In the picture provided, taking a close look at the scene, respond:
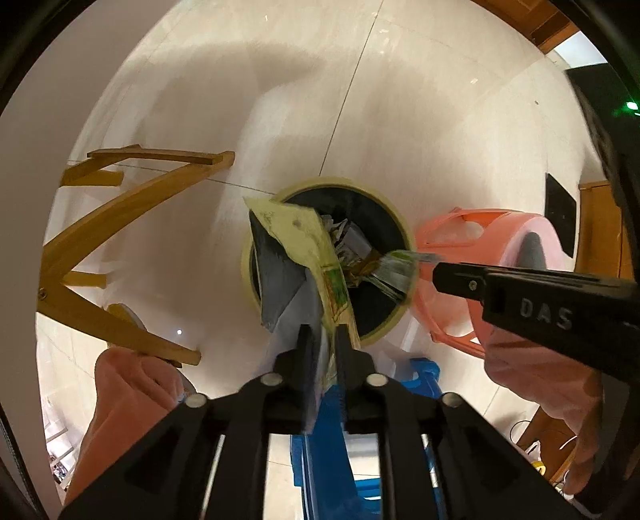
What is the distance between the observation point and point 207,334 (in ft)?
1.86

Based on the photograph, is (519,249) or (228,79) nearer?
(519,249)

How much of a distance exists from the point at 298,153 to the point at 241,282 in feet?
1.08

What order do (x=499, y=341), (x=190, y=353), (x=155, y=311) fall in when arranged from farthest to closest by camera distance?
(x=155, y=311) → (x=190, y=353) → (x=499, y=341)

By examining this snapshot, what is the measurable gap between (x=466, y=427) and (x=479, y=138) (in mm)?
783

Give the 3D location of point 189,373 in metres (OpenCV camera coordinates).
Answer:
(-0.360, 0.286, 0.574)

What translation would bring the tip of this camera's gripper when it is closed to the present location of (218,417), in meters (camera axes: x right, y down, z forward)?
(-0.032, 0.013, -0.066)

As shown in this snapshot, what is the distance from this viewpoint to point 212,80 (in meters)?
0.50

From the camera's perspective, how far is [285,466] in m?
0.62

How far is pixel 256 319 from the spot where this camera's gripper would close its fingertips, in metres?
0.47

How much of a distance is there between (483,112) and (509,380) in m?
0.76

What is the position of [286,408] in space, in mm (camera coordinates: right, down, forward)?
(-11, 46, 72)

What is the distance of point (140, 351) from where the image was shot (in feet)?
0.98

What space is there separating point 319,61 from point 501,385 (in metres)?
0.82

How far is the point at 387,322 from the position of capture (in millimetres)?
317

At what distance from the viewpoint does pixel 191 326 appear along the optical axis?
0.56 meters

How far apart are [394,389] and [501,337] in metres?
0.26

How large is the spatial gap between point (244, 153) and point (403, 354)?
643 mm

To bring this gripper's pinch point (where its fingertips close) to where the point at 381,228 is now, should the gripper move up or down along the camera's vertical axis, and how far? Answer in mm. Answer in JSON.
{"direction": "up", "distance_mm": 100}

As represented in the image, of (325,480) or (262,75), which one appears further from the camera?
(262,75)

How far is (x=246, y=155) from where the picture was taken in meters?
0.53

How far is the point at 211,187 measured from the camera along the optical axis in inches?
21.02

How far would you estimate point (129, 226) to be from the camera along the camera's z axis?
1.754 feet

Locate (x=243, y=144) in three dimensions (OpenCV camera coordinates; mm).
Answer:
(-185, -308, 526)

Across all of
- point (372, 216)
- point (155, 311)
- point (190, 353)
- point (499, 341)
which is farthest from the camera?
point (155, 311)

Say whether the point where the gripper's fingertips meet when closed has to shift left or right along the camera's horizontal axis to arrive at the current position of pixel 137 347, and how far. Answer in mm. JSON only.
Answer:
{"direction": "left", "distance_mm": 275}
